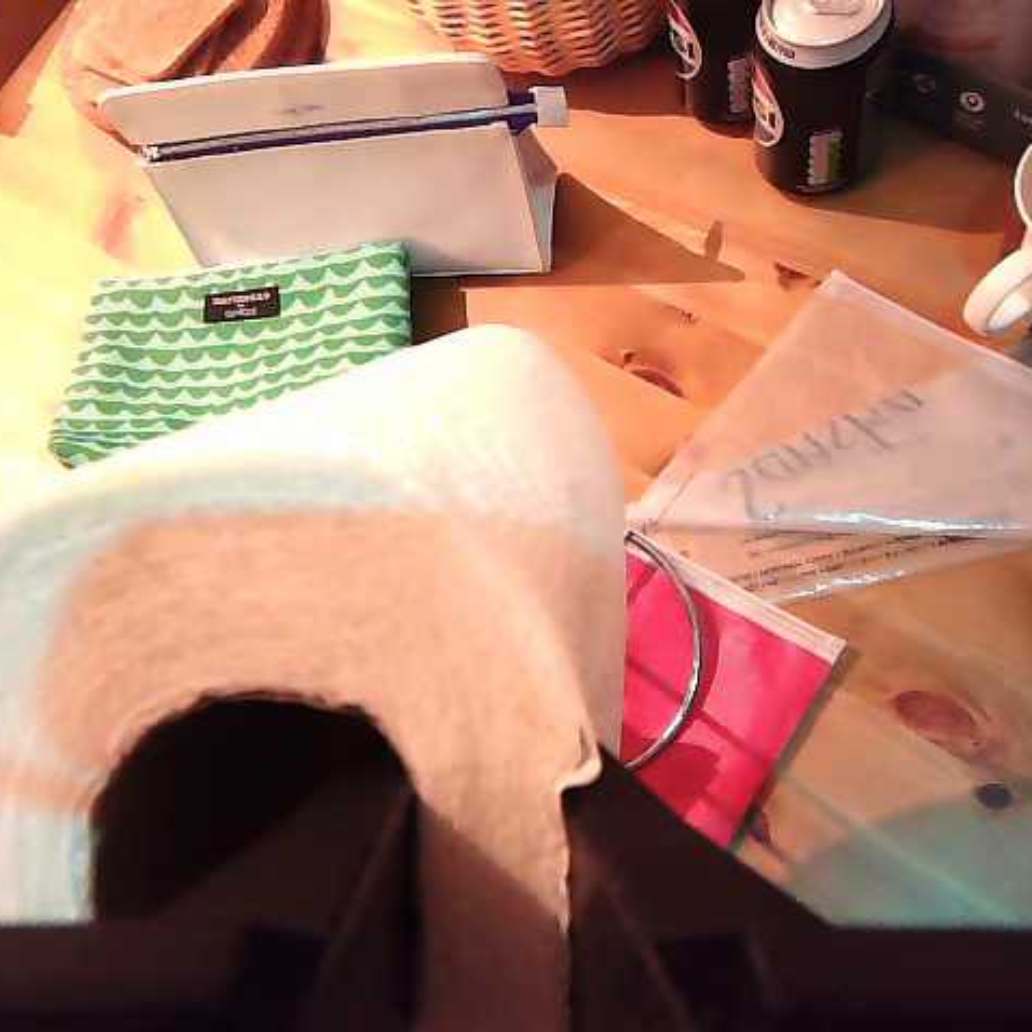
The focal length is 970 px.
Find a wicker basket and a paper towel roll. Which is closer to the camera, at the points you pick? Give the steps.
Wicker basket: at (553, 37), depth ≈ 56.8 cm
Paper towel roll: at (391, 540), depth ≈ 10.3 cm
Comparison: 10.3 < 56.8
Closer: paper towel roll
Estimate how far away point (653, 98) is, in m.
0.599
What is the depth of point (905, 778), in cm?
44.7
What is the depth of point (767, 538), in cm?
49.7
